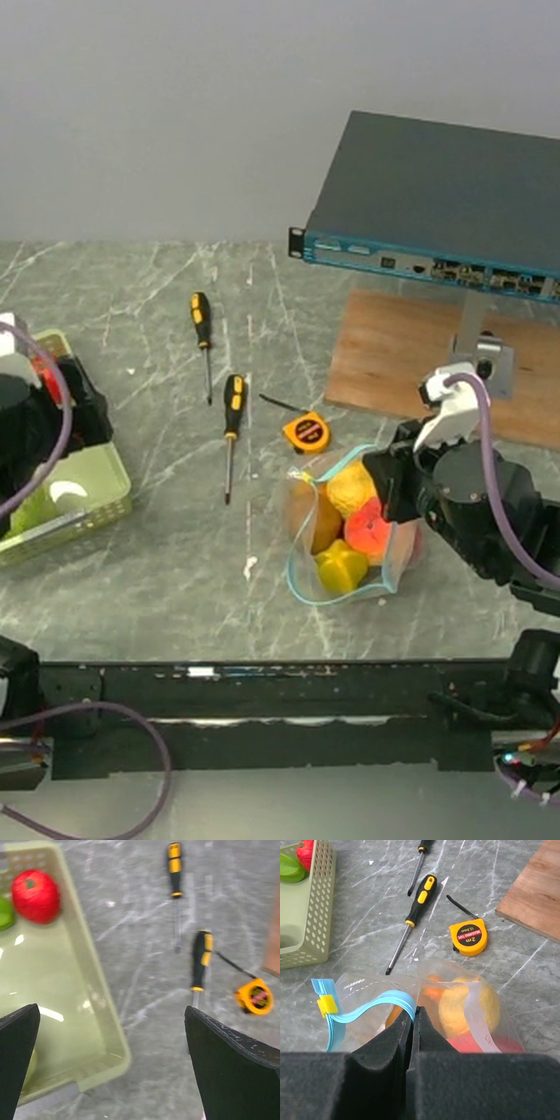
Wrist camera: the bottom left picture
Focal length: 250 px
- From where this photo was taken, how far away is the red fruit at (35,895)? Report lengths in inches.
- Depth: 12 in.
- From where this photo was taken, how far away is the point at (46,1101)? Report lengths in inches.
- Depth: 10 in.
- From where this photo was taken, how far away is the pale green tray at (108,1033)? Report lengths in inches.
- Depth: 13 in.
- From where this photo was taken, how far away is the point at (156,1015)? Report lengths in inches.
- Depth: 15 in.
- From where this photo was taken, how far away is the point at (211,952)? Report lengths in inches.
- Depth: 18 in.
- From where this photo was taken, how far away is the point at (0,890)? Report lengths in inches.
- Depth: 13 in.
